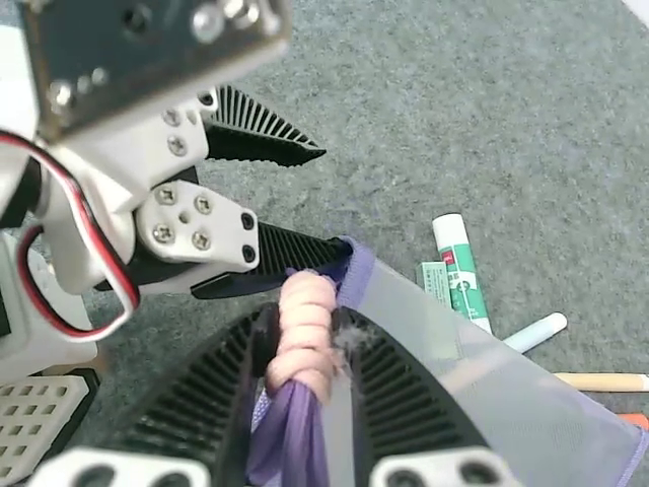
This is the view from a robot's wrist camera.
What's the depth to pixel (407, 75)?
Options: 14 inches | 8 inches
14 inches
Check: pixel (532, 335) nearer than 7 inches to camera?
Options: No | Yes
No
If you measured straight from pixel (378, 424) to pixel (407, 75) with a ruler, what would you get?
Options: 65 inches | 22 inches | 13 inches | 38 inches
13 inches
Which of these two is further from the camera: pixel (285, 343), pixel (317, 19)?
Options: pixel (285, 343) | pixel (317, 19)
pixel (317, 19)
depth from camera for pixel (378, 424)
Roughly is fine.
4 inches
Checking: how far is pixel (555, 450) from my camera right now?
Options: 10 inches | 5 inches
10 inches
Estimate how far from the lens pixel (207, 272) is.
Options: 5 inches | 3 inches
5 inches
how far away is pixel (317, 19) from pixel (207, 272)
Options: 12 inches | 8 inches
12 inches
